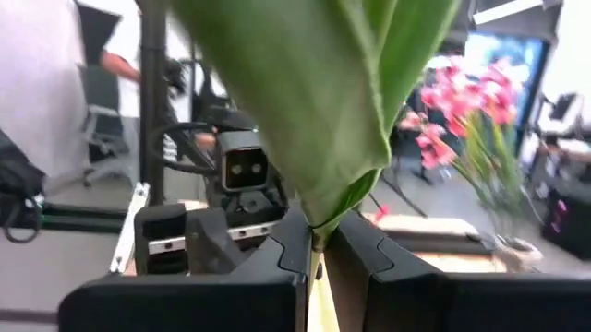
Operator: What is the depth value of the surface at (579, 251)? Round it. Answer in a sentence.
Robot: Seen from the camera, the surface at (579, 251) lies at a depth of 2.4 meters.
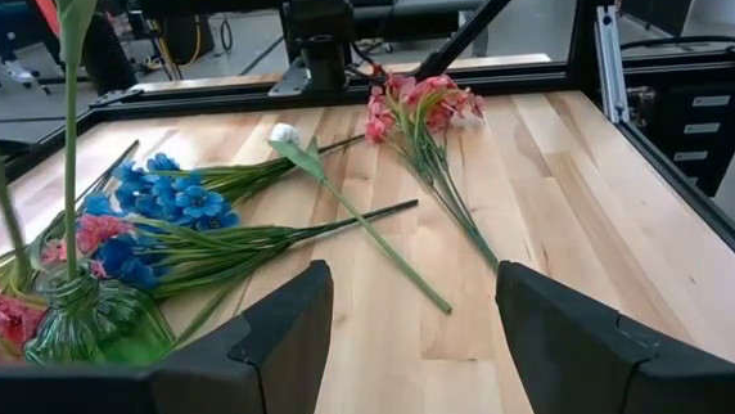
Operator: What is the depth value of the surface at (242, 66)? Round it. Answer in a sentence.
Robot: Seen from the camera, the surface at (242, 66) lies at a depth of 3.4 meters.
